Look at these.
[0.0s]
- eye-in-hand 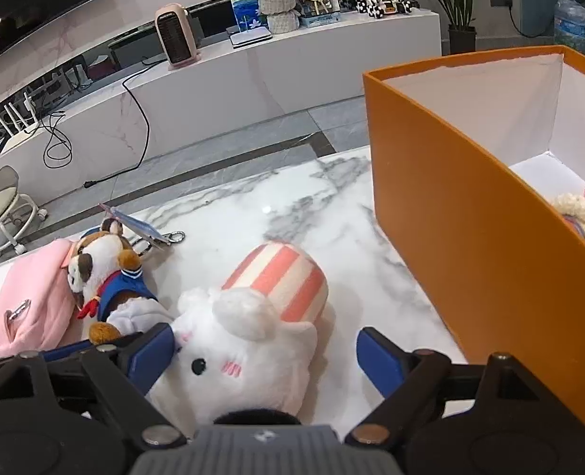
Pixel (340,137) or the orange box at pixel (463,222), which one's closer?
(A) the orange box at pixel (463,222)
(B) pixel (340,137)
(A)
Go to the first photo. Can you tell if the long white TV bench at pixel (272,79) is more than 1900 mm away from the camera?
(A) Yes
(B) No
(B)
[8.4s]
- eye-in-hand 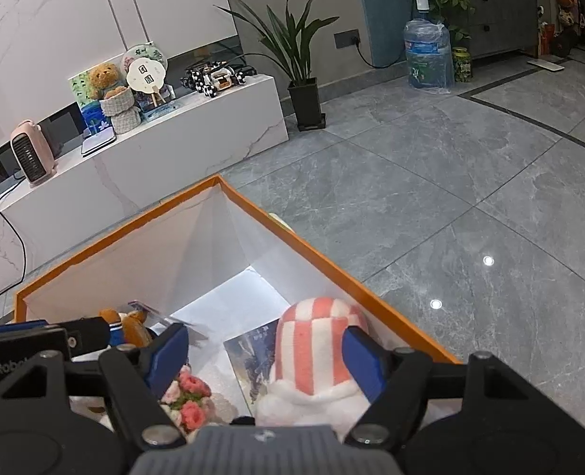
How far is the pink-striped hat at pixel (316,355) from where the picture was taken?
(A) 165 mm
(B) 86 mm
(A)
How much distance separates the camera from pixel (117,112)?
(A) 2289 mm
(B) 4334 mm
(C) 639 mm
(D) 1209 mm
(D)
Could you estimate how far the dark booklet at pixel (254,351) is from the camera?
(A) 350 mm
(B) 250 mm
(B)
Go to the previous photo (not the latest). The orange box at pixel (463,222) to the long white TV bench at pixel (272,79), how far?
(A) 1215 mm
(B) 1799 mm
(A)
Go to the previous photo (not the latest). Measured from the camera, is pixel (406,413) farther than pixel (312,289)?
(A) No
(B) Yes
(A)
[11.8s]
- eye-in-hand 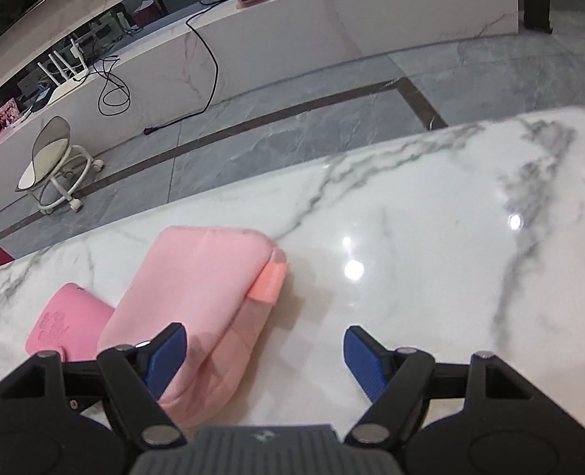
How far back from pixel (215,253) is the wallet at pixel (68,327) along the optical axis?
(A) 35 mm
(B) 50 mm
(A)
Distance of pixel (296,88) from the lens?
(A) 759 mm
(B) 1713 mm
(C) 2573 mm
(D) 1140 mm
(D)
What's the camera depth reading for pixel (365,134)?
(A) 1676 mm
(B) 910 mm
(B)
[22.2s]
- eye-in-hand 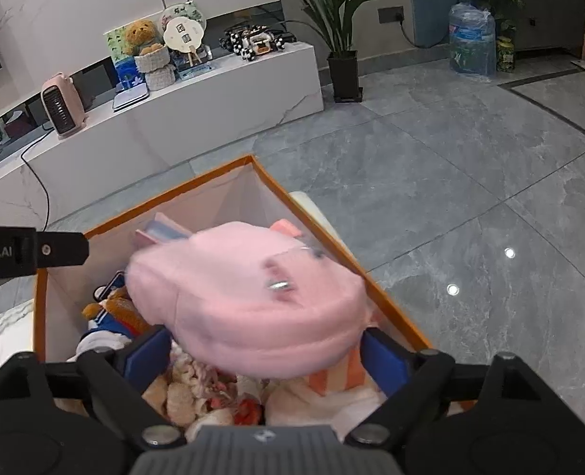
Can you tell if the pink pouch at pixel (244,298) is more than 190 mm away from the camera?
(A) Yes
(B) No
(B)
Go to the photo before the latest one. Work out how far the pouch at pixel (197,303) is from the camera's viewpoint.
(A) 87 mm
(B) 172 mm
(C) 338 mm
(B)
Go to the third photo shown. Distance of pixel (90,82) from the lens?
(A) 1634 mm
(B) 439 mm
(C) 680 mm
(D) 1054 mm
(D)
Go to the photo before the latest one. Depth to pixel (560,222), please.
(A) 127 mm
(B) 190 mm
(B)
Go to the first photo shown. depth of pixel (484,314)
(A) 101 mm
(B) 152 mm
(B)
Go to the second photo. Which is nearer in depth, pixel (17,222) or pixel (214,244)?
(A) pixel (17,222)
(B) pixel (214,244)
(B)
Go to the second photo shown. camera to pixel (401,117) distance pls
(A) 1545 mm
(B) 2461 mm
(A)
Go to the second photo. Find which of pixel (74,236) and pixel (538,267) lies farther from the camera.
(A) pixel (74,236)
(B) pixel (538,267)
(A)
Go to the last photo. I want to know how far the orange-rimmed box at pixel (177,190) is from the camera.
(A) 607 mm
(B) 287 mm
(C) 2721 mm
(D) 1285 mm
(B)
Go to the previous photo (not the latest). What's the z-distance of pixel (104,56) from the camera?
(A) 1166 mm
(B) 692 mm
(A)
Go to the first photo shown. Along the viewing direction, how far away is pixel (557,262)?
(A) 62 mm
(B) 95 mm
(B)
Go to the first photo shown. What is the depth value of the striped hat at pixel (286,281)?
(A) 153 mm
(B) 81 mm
(A)
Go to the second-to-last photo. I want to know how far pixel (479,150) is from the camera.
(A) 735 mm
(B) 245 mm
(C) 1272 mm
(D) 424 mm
(B)
